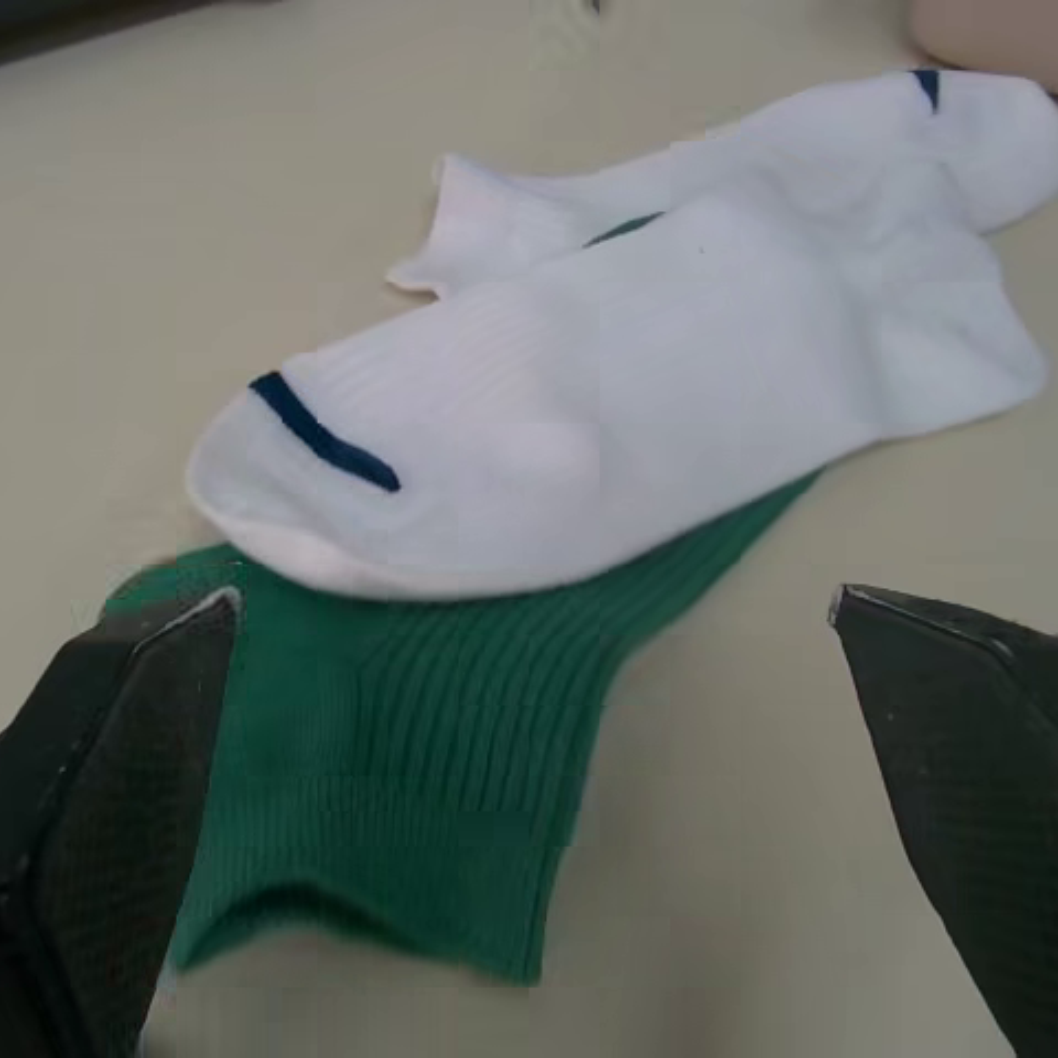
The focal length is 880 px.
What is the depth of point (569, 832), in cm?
14.4
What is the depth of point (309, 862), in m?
0.130
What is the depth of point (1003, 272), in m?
0.244
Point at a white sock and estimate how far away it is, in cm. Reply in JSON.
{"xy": [558, 417], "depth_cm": 20.0}
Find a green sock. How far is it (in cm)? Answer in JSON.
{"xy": [402, 759], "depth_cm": 14.7}
